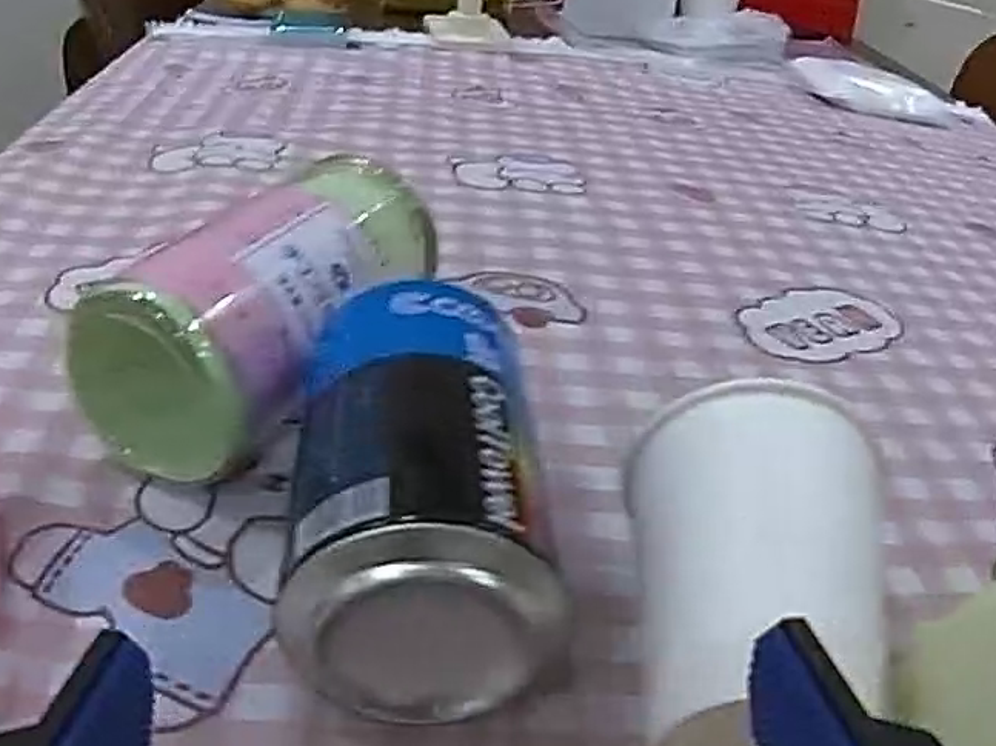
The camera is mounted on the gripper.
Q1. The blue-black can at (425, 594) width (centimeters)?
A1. 5.7 cm

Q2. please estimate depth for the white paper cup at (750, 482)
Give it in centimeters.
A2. 21.5 cm

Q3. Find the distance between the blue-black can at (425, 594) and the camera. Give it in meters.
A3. 0.191 m

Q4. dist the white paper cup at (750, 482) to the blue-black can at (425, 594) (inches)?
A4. 3.2 in

